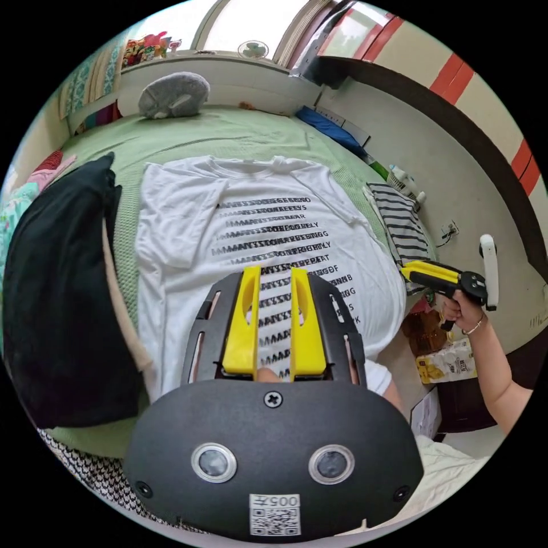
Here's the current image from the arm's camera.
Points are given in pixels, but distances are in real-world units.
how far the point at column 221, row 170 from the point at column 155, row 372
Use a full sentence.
The point at column 221, row 170 and the point at column 155, row 372 sit about 515mm from each other.
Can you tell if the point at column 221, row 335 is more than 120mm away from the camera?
No
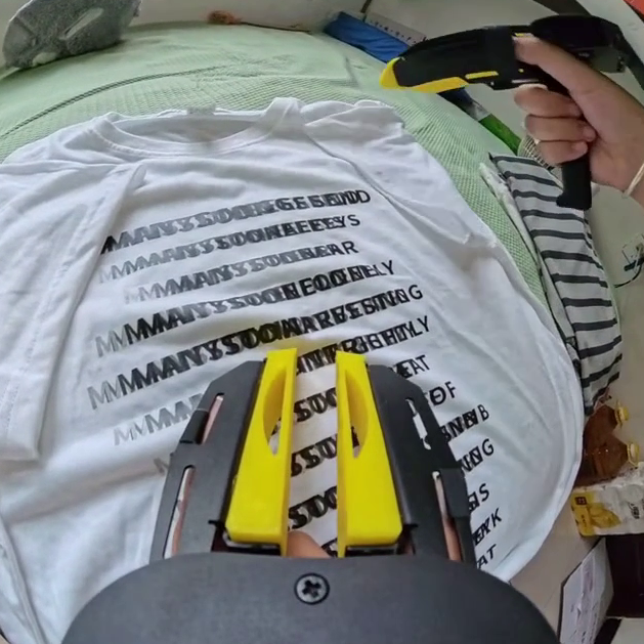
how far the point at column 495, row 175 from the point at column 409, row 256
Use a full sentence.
The point at column 495, row 175 and the point at column 409, row 256 sit about 412mm from each other.
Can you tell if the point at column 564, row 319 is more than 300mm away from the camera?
Yes
